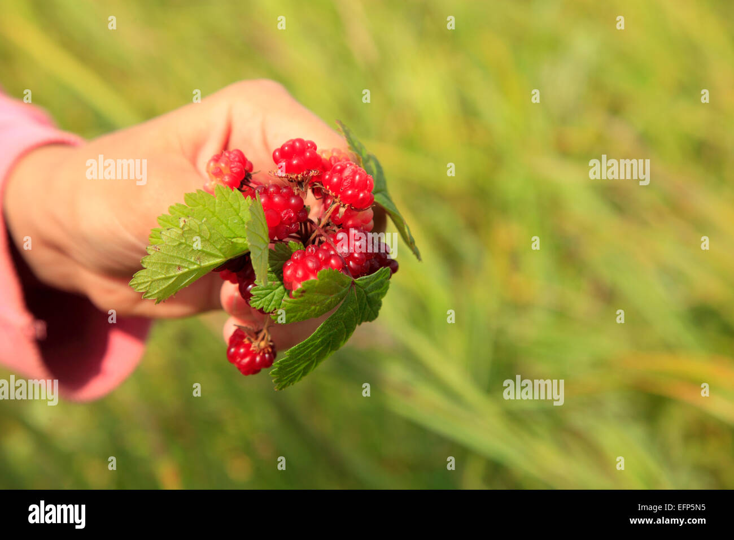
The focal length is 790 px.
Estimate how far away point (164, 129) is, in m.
0.262
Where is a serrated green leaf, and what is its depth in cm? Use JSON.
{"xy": [379, 186], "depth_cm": 21.2}
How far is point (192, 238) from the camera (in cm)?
18.4
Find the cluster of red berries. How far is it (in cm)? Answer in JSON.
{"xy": [296, 226], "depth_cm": 19.6}
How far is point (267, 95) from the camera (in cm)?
25.7
